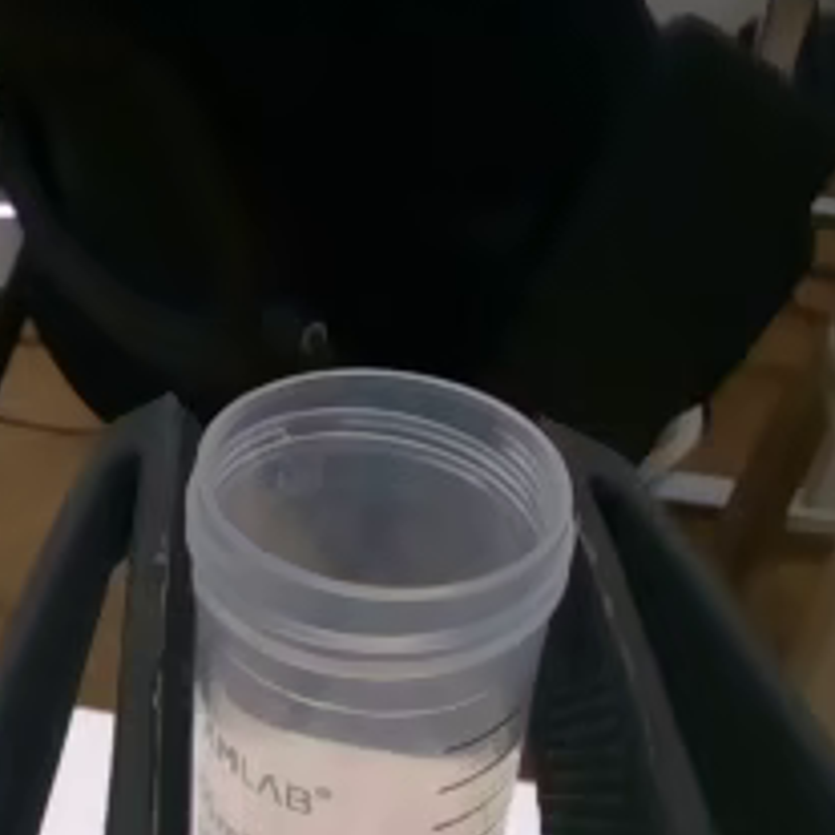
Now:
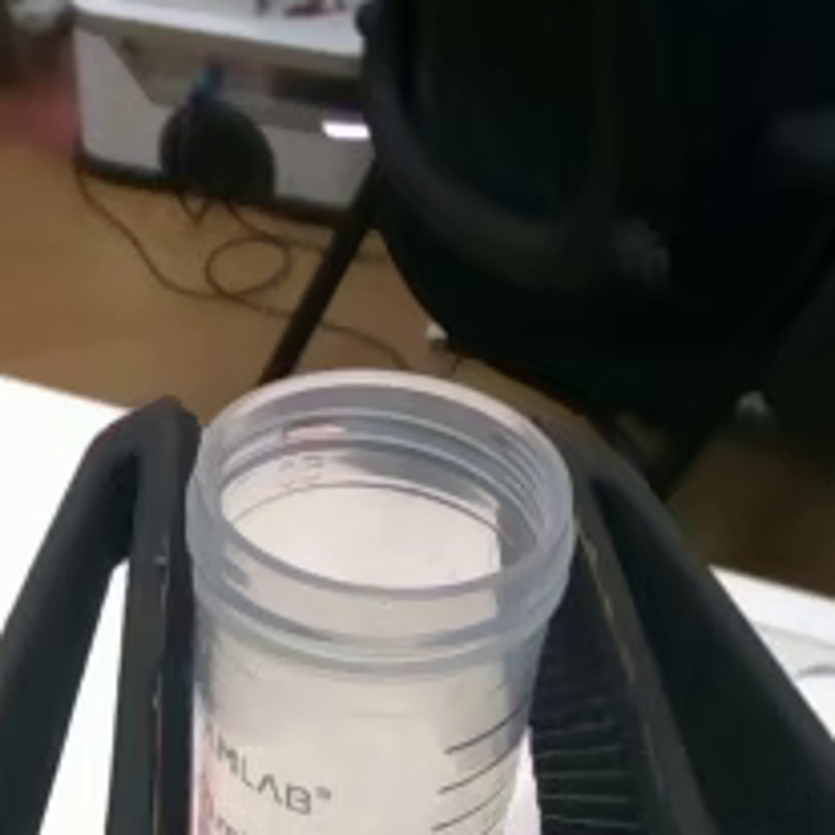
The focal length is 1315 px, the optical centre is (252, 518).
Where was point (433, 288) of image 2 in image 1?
[86, 375]
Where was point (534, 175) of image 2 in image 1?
[177, 248]
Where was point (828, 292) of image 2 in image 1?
[499, 352]
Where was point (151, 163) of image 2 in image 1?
out of view
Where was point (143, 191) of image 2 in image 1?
out of view
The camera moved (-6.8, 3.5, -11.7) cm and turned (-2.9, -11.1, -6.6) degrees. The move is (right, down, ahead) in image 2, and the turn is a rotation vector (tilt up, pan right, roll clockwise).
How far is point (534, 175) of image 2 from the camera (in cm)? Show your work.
Same point in image 1: (177, 248)
Lens distortion: small
With the camera's turn undone = (177, 248) rotated by (2.9, 11.1, 6.6) degrees = (469, 183)
Shift in x = 469 - 534 = -65 px
Pixels from centre = 469 - 252 = 217 px
Depth = (focal length * move right - pixels from centre * move ahead) / shift = (1315 * (-6.8) - 217 * (-11.7)) / (-65) = (-8942 - (-2538.9)) / (-65) = -6403.1 / (-65) = 98.5 cm
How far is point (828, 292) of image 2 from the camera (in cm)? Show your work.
Same point in image 1: (499, 352)
Lens distortion: small
With the camera's turn undone = (499, 352) rotated by (2.9, 11.1, 6.6) degrees = (802, 319)
Shift in y = 319 - 292 = 27 px
Pixels from centre = 319 - 518 = -199 px
Depth = (focal length * move down - pixels from centre * move ahead) / shift = (1315 * 3.5 - (-199) * (-11.7)) / 27 = (4602.5 - 2328.3) / 27 = 2274.2 / 27 = 84.2 cm
